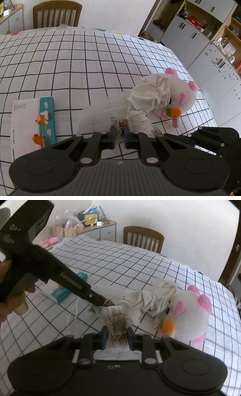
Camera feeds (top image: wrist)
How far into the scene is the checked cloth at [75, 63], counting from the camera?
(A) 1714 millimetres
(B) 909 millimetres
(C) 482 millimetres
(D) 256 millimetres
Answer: D
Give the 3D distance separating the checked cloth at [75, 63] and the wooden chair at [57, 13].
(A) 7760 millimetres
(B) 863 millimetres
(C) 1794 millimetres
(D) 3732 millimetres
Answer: B
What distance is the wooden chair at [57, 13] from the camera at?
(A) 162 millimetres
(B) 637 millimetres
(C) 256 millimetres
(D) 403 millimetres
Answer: B
